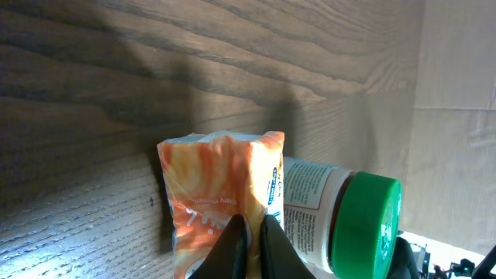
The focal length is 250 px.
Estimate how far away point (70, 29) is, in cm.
8.8
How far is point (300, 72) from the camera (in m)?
0.21
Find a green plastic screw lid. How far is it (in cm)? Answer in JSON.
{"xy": [367, 220], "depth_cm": 12.7}
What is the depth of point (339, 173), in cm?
15.2
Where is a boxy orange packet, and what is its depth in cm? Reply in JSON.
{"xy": [222, 165], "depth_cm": 9.0}
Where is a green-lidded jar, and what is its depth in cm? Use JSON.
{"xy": [342, 201], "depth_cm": 13.7}
